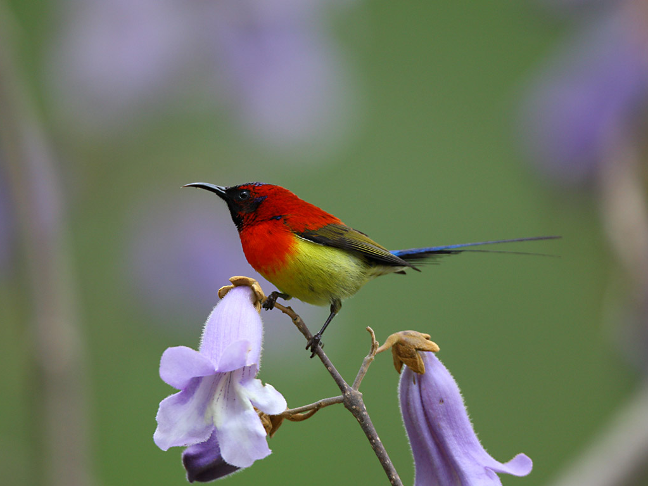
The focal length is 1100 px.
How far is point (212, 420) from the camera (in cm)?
40.4
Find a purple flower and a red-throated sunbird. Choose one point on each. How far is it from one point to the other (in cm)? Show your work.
Purple flower: pixel (218, 391), depth: about 41.1 cm
Red-throated sunbird: pixel (315, 247), depth: about 41.6 cm
Gap in the image plane: about 6.5 cm
Depth gap = 41.6 - 41.1 = 0.5 cm
Total distance = sqrt(gap in the image plane^2 + depth gap^2) = sqrt(6.5^2 + 0.5^2) = 6.5 cm
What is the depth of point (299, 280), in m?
0.412
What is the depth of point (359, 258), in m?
0.428
